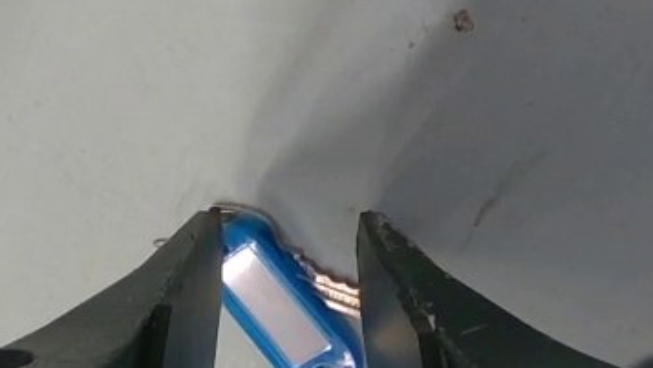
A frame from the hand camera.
The gripper tips — how far from the blue key (mm)? Reply in plain English.
Answer:
From the fingertips, the distance to the blue key comes to 34 millimeters.
